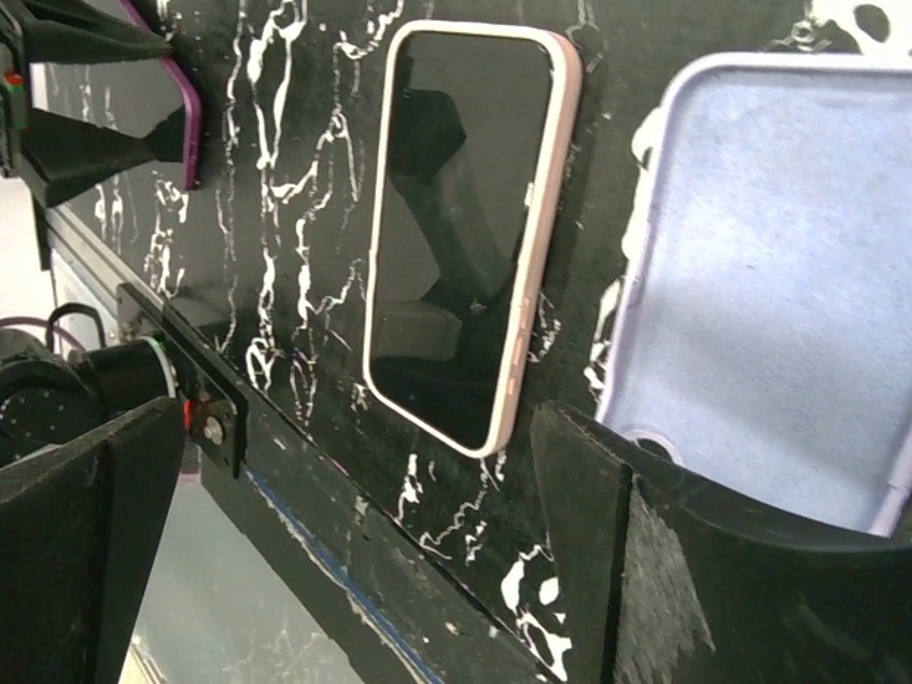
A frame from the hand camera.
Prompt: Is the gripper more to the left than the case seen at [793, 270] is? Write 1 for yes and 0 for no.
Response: 1

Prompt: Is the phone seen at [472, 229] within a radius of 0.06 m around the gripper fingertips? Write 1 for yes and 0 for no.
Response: 0

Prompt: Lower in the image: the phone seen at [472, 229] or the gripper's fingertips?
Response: the gripper's fingertips

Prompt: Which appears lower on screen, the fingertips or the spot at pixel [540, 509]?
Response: the spot at pixel [540, 509]

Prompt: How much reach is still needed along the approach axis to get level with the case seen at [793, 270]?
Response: 0.030 m

